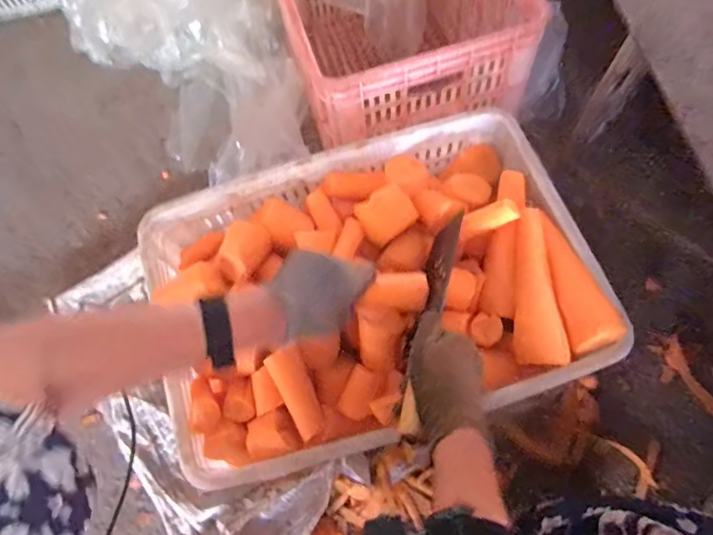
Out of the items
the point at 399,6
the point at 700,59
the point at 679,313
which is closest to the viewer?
the point at 700,59

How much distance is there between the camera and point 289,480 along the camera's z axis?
0.741m

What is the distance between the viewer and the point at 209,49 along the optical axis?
1.025m

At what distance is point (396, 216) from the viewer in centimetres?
59.1

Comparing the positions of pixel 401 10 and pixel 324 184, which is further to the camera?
pixel 401 10

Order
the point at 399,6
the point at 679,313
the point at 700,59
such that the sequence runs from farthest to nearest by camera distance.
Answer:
1. the point at 399,6
2. the point at 679,313
3. the point at 700,59

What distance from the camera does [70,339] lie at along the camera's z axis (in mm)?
351

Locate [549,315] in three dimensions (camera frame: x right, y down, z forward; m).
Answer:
(0.207, 0.051, 0.520)

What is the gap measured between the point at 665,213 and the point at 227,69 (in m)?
0.878

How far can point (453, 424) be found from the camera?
384 mm

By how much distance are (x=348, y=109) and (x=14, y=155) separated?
0.831 meters

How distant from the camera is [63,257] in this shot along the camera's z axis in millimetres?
928

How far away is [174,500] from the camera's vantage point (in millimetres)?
754

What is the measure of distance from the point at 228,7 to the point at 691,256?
0.977 m

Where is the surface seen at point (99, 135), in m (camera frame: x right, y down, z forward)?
(-0.574, -0.296, 1.083)

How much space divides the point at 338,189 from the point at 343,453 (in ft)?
1.284

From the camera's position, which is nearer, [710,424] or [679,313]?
[710,424]

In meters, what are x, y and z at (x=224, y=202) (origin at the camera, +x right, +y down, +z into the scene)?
(-0.172, -0.085, 0.635)

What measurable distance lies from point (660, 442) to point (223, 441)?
25.05 inches

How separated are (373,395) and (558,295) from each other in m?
0.227

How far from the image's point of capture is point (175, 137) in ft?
3.299

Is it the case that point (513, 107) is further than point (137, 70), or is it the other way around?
point (137, 70)

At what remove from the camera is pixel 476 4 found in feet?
2.788
